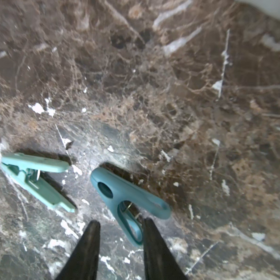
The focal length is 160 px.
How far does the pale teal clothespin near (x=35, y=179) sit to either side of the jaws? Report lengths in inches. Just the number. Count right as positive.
-2.8
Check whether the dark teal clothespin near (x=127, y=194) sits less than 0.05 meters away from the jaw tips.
yes
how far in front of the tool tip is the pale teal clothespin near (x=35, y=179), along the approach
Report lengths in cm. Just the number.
3.7
